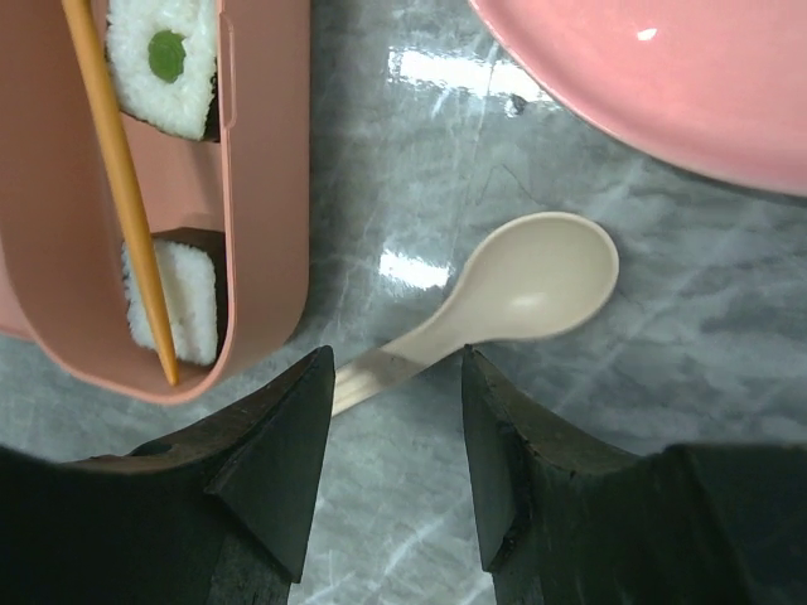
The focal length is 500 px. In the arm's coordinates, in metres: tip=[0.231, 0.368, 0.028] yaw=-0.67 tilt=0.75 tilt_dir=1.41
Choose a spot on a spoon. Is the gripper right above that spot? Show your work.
Spoon: pixel (530, 284)
Spot straight below the gripper: (410, 349)
Offset right in the image ≈ 0.036 m
Offset up in the image ≈ 0.024 m
Image right, in the arm's axes = (cos(yaw), sin(yaw)) = (cos(-0.67), sin(-0.67)) = (0.784, -0.621)
Image up, in the arm's axes = (-sin(yaw), cos(yaw)) = (0.621, 0.784)
Move = offset right × image right + offset up × image up = 0.036 × (0.784, -0.621) + 0.024 × (0.621, 0.784) = (0.043, -0.004) m
Goal = tip + move = (0.231, 0.368) + (0.043, -0.004) = (0.274, 0.364) m
Length of the move = √(0.043² + (-0.004)²) = 0.043 m
Lined up (within 0.02 m)? 0.043 ≥ 0.02, so no
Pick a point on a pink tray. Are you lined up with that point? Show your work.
Pink tray: pixel (265, 189)
Spot straight below the gripper: (410, 349)
Offset right in the image ≈ -0.032 m
Offset up in the image ≈ 0.050 m
Image right, in the arm's axes = (cos(yaw), sin(yaw)) = (cos(-0.67), sin(-0.67)) = (0.784, -0.621)
Image up, in the arm's axes = (-sin(yaw), cos(yaw)) = (0.621, 0.784)
Move = offset right × image right + offset up × image up = -0.032 × (0.784, -0.621) + 0.050 × (0.621, 0.784) = (0.006, 0.059) m
Goal = tip + move = (0.231, 0.368) + (0.006, 0.059) = (0.237, 0.427) m
Length of the move = √(0.006² + 0.059²) = 0.059 m
Lined up (within 0.02 m)? 0.059 ≥ 0.02, so no
